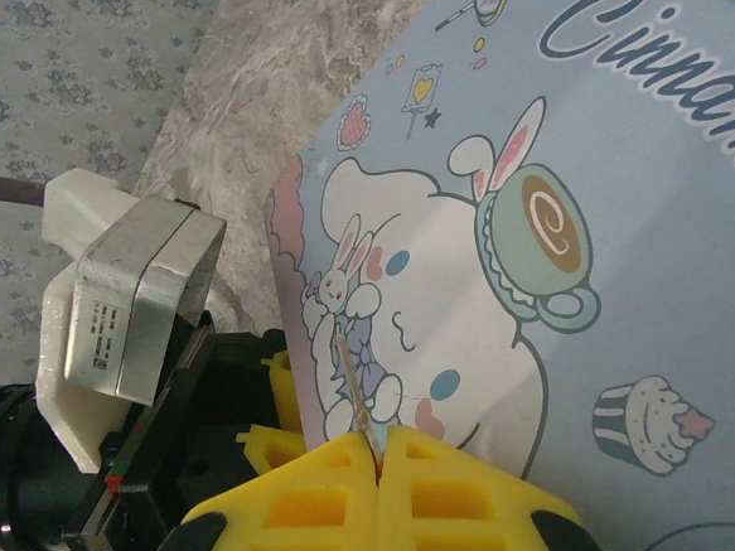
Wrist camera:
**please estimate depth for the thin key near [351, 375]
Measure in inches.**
about 4.8 inches

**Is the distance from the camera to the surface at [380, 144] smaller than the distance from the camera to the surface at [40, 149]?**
yep

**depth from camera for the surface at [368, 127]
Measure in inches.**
about 5.9 inches

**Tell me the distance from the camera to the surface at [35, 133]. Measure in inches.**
about 22.8 inches

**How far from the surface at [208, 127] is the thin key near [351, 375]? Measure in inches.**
about 16.4 inches

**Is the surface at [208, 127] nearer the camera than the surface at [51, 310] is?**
nope

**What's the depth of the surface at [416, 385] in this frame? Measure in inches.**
about 4.2 inches

